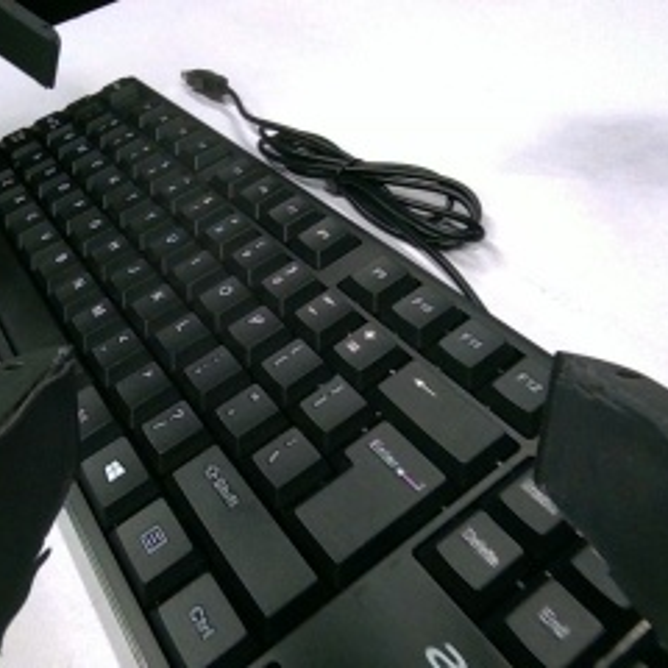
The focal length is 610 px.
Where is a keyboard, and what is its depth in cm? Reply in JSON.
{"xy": [324, 527], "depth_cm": 14.0}
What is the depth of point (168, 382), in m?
0.180
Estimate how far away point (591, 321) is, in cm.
18.6
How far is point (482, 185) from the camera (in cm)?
24.5
